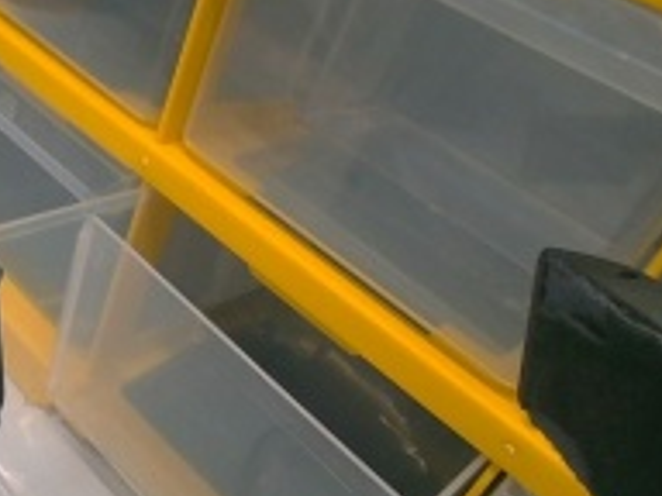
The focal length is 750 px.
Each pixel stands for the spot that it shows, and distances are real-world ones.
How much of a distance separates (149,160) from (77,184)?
3.1 centimetres

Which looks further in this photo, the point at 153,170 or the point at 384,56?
the point at 153,170

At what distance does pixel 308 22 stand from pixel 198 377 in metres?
0.093

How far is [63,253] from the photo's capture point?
20.2 centimetres

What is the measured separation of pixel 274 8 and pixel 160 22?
39mm

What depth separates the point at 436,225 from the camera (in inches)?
6.94

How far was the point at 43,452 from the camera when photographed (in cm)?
24.8

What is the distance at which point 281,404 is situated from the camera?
17.8 cm

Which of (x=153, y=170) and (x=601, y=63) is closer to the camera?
(x=601, y=63)

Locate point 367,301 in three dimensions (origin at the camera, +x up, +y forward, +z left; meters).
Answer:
(-0.013, 0.189, -0.008)

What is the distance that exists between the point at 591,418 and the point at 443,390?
3.49 inches

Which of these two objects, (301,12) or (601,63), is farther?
(301,12)

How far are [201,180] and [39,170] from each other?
0.242 feet

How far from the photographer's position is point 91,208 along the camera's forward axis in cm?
20.3

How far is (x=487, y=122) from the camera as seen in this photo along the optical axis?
0.165 meters

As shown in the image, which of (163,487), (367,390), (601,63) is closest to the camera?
(601,63)

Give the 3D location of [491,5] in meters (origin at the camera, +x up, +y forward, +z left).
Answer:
(0.047, 0.151, -0.030)

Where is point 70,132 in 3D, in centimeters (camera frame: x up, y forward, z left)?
(3.7, 22.7, 8.2)

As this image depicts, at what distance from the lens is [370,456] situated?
7.90 inches

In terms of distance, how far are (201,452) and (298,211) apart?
0.071m

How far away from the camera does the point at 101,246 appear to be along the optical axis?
202mm

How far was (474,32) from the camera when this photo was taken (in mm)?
161

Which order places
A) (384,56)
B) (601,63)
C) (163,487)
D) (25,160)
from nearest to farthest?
(601,63)
(384,56)
(163,487)
(25,160)
